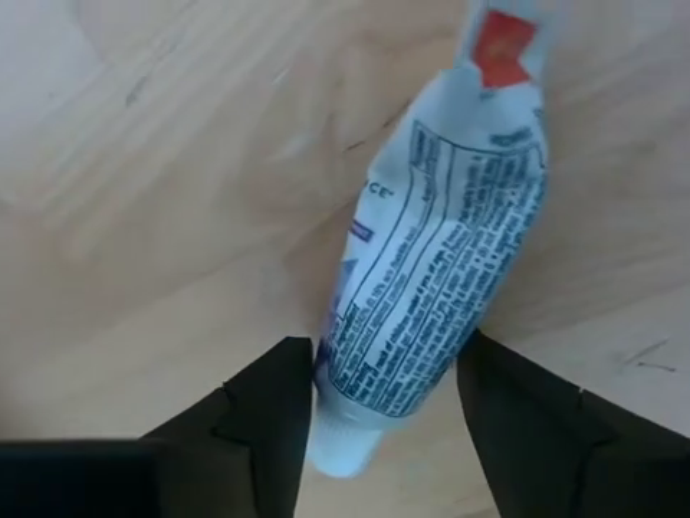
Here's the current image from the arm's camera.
**Question:** what is distance of the white travel size tube at (431,245) to the camera
**Answer:** 76 mm.

**Question:** Could you estimate how far the surface at (572,115) is from the camera?
**Answer:** 81 mm.

**Question:** Could you figure out which of the surface at (495,89) and the surface at (626,272) is farther away?
**Answer:** The surface at (626,272).

**Question:** Estimate the distance between the camera and the surface at (282,98).
**Answer:** 87 mm.

**Question:** How much distance lies between the surface at (495,89) and the white travel size tube at (431,245), point to point?
**Answer:** 25 mm.

